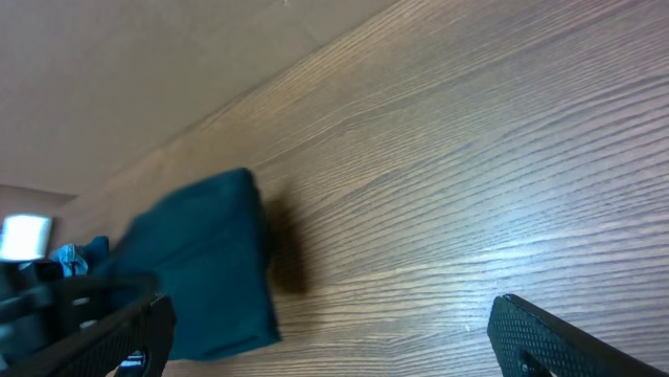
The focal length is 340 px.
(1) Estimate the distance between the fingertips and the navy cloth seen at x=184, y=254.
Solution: 12.6 inches
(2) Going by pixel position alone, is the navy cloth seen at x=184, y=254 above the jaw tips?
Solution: yes
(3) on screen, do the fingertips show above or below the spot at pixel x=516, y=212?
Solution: below
